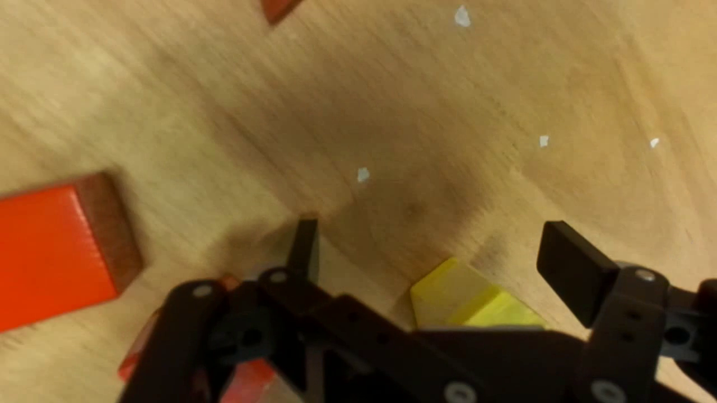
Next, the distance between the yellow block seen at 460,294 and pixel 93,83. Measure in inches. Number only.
5.9
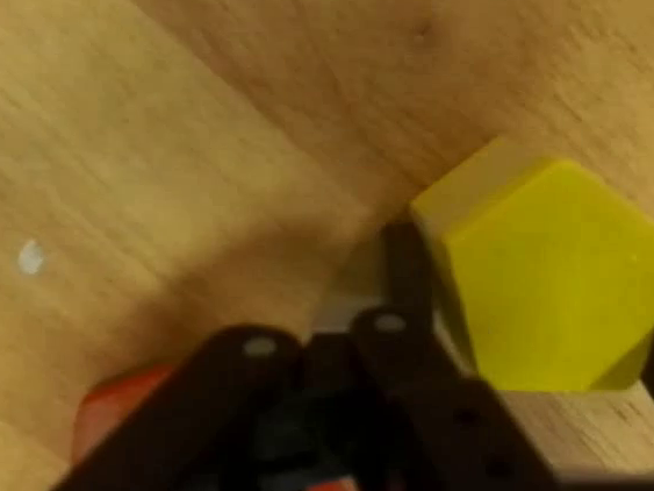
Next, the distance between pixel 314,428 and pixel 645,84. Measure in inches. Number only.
4.2
